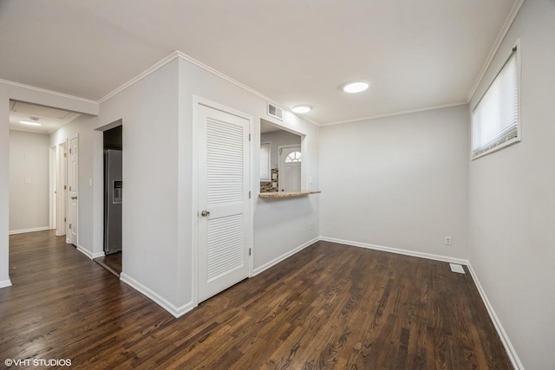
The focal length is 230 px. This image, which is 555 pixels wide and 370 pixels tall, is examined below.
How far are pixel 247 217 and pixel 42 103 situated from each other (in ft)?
9.82

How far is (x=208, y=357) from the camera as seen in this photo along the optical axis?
1.62 m

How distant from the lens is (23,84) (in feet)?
8.91

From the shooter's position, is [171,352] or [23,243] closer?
[171,352]

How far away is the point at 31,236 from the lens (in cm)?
483

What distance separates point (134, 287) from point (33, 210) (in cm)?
501

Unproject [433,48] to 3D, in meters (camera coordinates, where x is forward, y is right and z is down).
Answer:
(2.02, 1.39, -1.23)

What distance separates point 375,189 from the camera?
4.16 m

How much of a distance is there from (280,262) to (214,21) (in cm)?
308

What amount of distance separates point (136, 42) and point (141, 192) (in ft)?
4.85

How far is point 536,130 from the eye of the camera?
1.35 m

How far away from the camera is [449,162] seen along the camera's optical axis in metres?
3.51

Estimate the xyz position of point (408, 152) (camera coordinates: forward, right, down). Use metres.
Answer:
(3.85, 2.24, -0.56)

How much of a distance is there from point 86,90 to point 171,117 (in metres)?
1.76

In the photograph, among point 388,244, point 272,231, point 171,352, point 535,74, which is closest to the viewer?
point 535,74

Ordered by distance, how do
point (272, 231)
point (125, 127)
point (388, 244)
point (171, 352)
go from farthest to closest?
point (388, 244) → point (272, 231) → point (125, 127) → point (171, 352)

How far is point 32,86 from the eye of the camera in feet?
9.10

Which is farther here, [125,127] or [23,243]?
[23,243]

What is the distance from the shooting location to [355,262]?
3.53 metres

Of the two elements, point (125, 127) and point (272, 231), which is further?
point (272, 231)

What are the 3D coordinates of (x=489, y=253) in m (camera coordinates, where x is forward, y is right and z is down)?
(2.27, 2.13, 0.69)

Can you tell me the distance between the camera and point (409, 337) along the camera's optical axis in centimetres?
185

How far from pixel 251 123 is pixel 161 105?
41.6 inches
